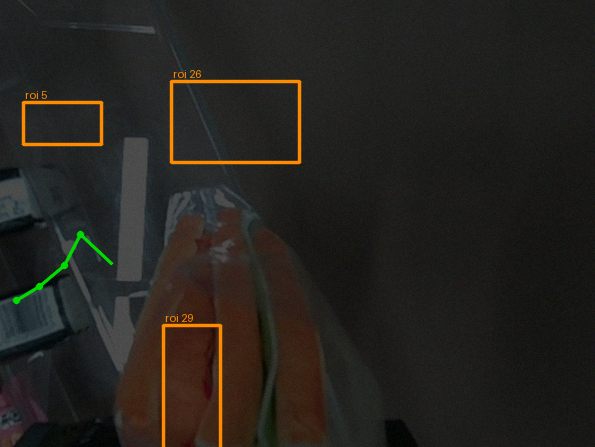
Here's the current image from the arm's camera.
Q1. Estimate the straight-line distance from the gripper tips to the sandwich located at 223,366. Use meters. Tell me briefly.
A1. The distance from the fingertips to the sandwich located at 223,366 is 0.034 m.

